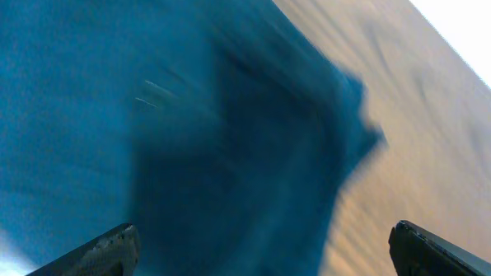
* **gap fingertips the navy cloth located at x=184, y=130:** 136 mm.
